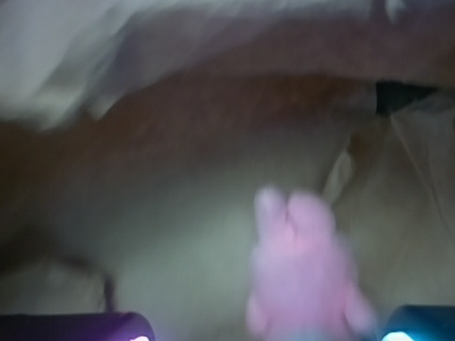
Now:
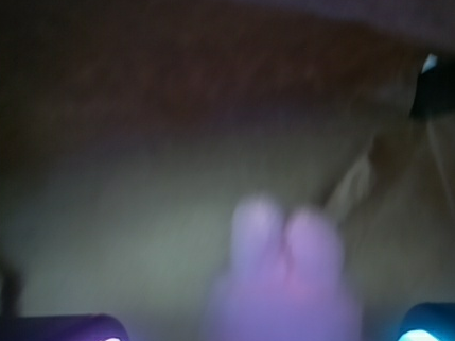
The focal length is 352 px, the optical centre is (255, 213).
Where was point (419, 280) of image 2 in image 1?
[404, 235]
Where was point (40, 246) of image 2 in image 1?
[124, 255]
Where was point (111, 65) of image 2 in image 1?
[158, 121]
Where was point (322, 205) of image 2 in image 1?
[321, 191]
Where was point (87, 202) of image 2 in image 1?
[152, 218]
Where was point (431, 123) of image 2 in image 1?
[393, 116]
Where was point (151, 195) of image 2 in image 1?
[196, 206]
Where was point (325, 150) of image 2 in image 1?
[316, 150]
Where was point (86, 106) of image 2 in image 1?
[143, 151]
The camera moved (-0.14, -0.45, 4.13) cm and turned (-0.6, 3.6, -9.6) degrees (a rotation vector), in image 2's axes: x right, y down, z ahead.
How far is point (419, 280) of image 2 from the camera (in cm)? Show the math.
In image 1: (404, 235)
Lens distortion: small
Without the rotation = (404, 235) rotated by (0.6, -3.6, 9.6) degrees = (373, 253)
Shift in x = 373 − 419 = -46 px
Pixels from centre = 373 − 255 = 118 px
Depth = (focal length × move right − pixels from centre × move ahead) ÷ shift = (352 × (-0.14) − 118 × 4.13) ÷ (-46) = (-49.28 − 487.34) ÷ (-46) = -536.62 ÷ (-46) = 11.7 cm
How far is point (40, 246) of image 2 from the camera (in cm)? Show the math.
In image 1: (124, 255)
Lens distortion: too large to triangulate
Depth ≈ 10.8 cm
